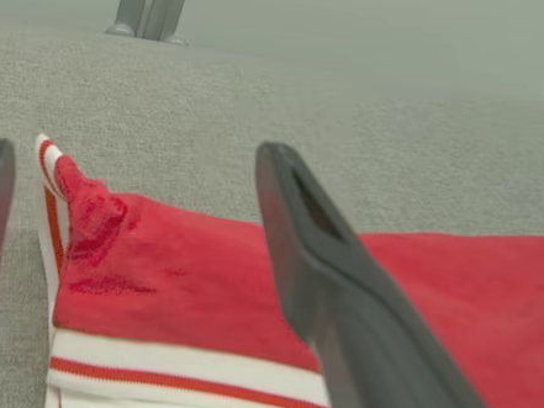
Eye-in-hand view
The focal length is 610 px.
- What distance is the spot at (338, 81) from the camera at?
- Around 466 millimetres
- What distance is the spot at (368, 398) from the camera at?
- Around 74 millimetres
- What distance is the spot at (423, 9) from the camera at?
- Around 848 millimetres
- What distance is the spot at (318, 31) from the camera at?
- Around 815 millimetres
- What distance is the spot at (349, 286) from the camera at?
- Around 84 millimetres
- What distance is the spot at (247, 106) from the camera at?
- Around 373 millimetres
